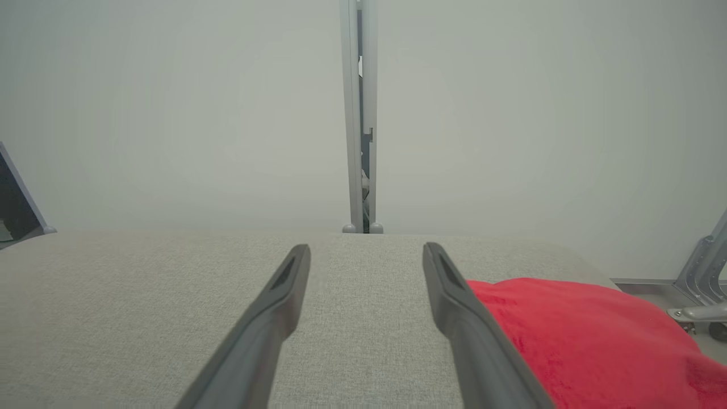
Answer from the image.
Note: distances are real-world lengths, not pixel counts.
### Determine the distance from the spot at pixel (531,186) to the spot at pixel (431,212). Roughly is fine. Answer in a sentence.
As the crow flies, the spot at pixel (531,186) to the spot at pixel (431,212) is 26 centimetres.

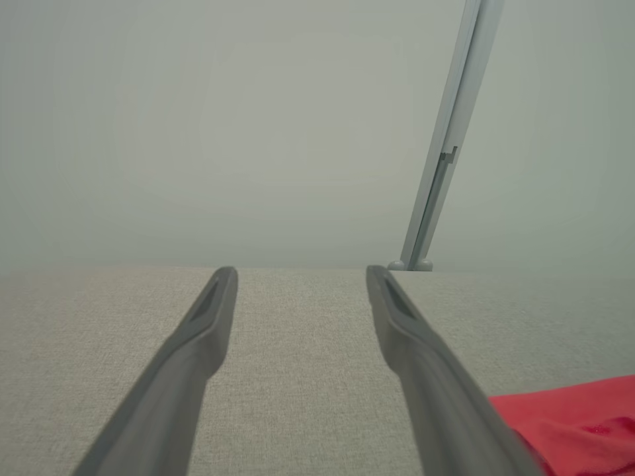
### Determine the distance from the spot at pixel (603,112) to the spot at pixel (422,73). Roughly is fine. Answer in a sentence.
As the crow flies, the spot at pixel (603,112) to the spot at pixel (422,73) is 43 centimetres.

